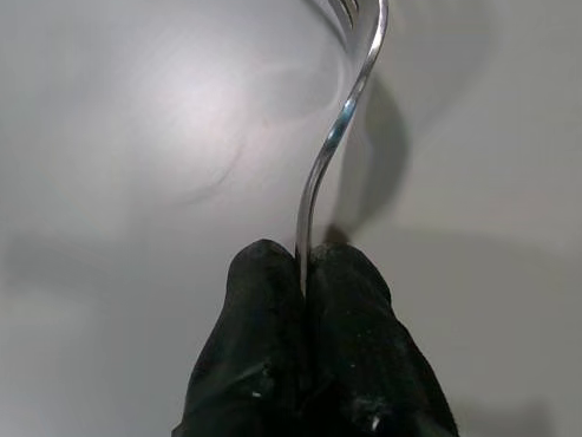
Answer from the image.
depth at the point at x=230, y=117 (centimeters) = 11.0
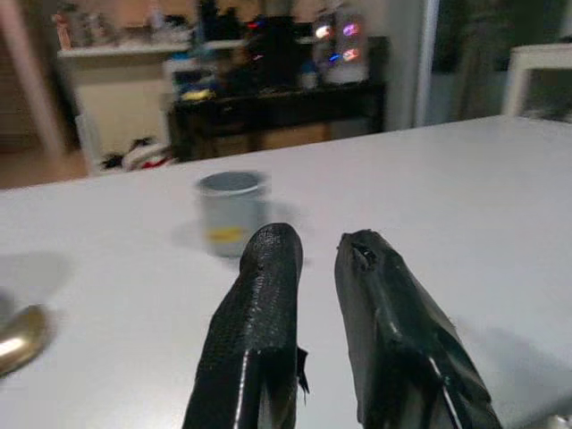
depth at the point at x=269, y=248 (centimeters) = 8.4
